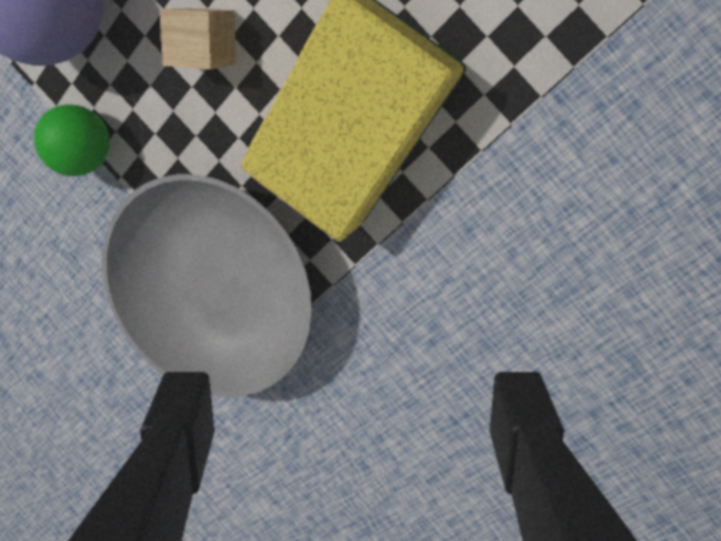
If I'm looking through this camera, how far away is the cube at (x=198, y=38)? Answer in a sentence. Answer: It's roughly 0.363 meters from the lens.
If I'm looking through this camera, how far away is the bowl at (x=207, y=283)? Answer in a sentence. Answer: It's roughly 0.436 meters from the lens.
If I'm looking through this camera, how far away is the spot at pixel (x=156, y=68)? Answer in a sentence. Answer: It's roughly 0.405 meters from the lens.
